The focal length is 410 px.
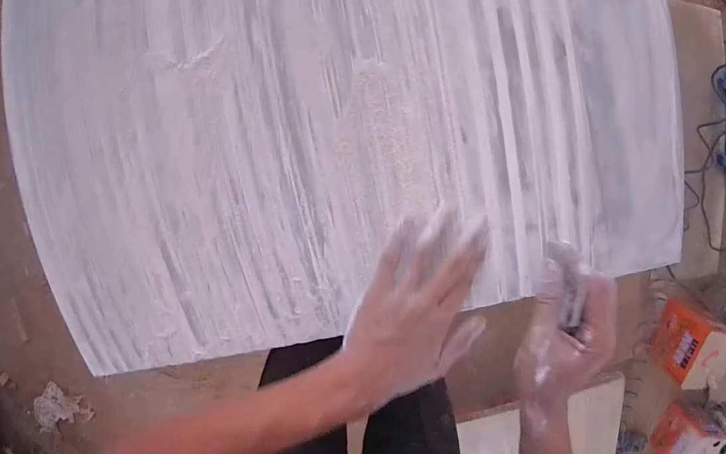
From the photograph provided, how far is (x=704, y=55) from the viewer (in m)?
0.872

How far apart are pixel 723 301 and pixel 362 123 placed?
5.239 feet

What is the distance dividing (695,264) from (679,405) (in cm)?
63.3

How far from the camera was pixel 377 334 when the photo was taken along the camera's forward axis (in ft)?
1.056

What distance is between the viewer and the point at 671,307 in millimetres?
1118

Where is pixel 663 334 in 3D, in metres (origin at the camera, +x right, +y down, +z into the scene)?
(1.064, 0.361, 1.128)

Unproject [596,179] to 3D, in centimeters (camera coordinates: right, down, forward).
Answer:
(21.3, -5.0, 33.1)

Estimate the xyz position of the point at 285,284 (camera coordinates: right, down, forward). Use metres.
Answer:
(-0.072, 0.051, 0.373)

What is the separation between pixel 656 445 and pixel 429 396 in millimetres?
1514

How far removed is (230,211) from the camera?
357 mm

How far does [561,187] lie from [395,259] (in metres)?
0.165

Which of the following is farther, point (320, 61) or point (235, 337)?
point (235, 337)

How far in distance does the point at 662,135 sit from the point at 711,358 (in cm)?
117.8

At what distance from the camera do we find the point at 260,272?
14.62 inches

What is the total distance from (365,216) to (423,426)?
35.2 centimetres

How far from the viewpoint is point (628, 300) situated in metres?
1.132

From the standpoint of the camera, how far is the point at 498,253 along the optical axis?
0.356 meters

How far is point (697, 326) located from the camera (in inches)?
38.46

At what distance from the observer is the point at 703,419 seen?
46.40 inches
